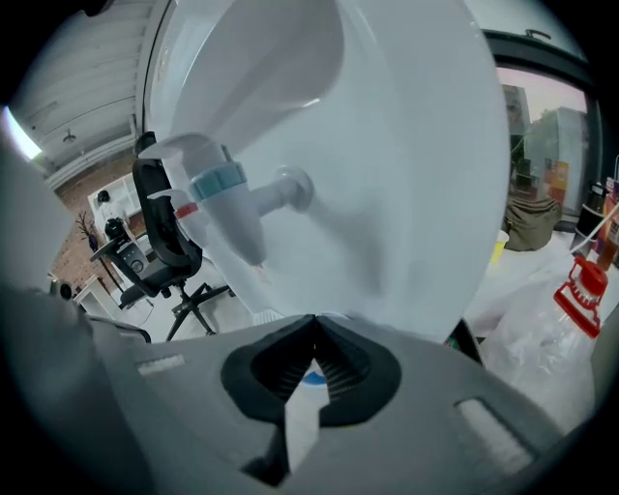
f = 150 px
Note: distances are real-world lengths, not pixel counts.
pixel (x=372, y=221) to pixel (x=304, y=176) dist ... 4.5 centimetres
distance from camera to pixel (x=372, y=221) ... 6.9 centimetres
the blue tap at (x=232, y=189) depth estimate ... 4.9 centimetres
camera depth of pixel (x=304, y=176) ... 7.8 centimetres
